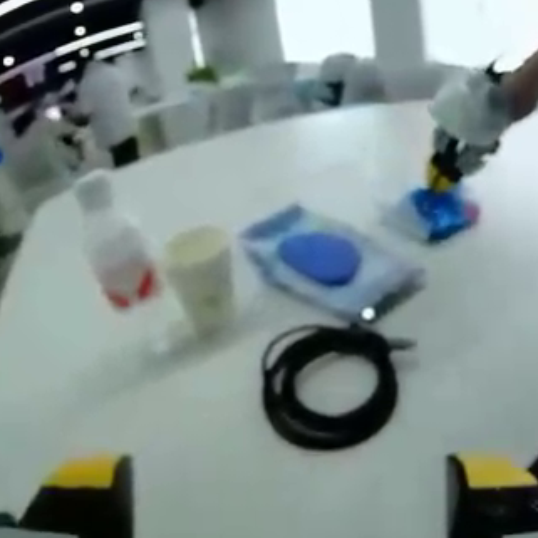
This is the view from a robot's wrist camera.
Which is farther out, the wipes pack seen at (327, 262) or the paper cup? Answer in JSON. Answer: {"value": "wipes pack"}
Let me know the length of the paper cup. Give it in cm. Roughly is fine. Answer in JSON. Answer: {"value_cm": 10}
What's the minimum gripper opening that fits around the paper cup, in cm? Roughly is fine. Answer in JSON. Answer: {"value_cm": 6}
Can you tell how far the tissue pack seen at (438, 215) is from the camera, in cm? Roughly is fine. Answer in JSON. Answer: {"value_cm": 43}
